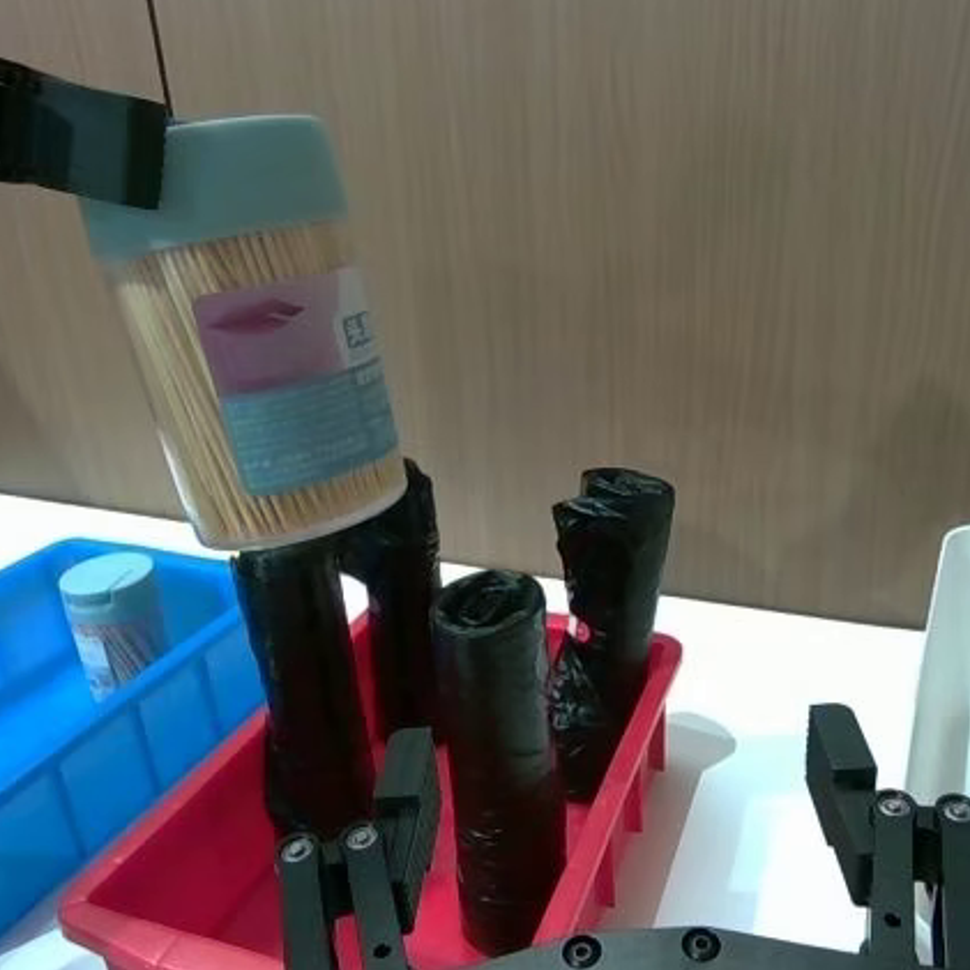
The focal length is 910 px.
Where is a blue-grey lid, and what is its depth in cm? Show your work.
Position in the image: (245, 176)
Opposite edges: (197, 123), (220, 238)
Size in the image = √((220 - 197)² + (238 - 123)²) = 117 px
Physical size ≈ 1.9 cm
Distance = focal length · physical size / size in the image = 910 · 1.9 / 117 = 14.8 cm
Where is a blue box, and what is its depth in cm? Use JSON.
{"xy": [65, 782], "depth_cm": 40.5}
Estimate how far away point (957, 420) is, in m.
0.548
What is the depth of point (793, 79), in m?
0.509
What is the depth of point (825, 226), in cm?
53.2
